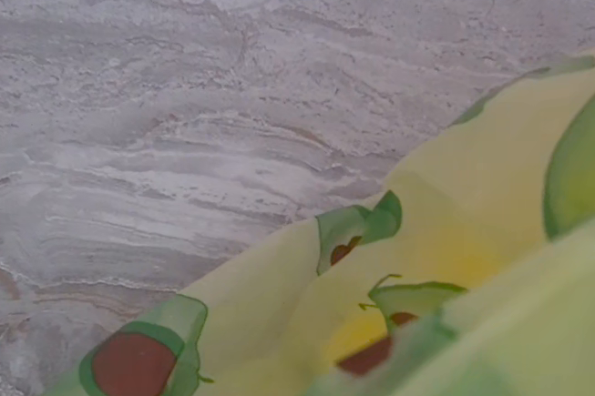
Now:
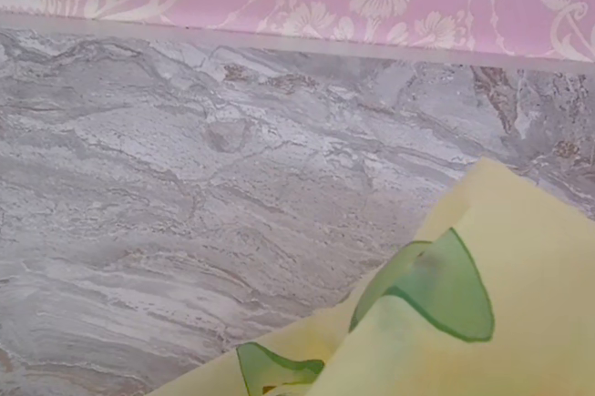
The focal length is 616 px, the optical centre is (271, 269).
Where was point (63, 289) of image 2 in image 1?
[77, 182]
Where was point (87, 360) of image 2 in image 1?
[114, 274]
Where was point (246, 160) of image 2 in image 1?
out of view
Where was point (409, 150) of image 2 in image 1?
out of view
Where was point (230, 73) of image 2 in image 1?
out of view
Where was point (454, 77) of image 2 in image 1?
out of view
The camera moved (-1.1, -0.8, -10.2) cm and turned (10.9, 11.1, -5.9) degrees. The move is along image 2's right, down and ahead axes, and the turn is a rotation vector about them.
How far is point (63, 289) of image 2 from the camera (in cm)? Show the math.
Same point in image 1: (77, 182)
Lens distortion: small, but non-square pixels can throw off triangulation
Estimated depth: about 33.5 cm
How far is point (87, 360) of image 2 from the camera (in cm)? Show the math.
Same point in image 1: (114, 274)
Lens distortion: small
With the camera's turn undone = (114, 274) rotated by (-10.9, -11.1, 5.9) degrees = (-32, 373)
Shift in x = -32 - 87 = -119 px
Pixels from centre = -32 - 271 = -303 px
Depth = (focal length * move right - pixels from centre * move ahead) / shift = (616 * (-1.1) - (-303) * (-10.2)) / (-119) = (-677.6 - 3090.6) / (-119) = -3768.2 / (-119) = 31.7 cm
